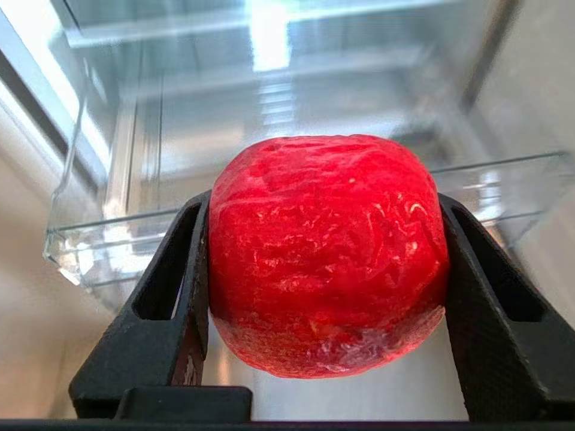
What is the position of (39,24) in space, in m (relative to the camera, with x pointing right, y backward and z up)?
(-0.257, -0.402, 0.198)

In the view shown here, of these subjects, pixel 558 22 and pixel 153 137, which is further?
pixel 153 137

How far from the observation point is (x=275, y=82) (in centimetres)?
56.7

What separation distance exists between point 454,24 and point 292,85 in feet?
0.752

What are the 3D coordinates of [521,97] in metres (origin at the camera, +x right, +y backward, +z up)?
(0.248, -0.405, 0.125)

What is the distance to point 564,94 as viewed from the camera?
345 mm

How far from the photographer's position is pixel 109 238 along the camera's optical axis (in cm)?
32.1

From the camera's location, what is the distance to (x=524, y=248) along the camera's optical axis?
0.440 meters

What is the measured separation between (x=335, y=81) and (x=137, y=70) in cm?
27.7

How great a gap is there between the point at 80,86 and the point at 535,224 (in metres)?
0.546

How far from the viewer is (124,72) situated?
0.487 m

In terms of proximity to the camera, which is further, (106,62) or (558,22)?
(106,62)

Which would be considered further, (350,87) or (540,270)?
(350,87)

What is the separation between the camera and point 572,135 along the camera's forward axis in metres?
0.345

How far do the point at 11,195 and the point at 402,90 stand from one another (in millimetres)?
624

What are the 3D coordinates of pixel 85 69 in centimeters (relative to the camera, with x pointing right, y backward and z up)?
(-23.7, -45.6, 17.1)

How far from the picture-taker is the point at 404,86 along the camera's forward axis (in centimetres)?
58.7

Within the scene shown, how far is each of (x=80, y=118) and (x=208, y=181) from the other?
0.183 m

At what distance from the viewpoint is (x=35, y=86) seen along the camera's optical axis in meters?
0.440

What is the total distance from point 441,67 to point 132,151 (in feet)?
1.505

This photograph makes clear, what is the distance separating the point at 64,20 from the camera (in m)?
0.413
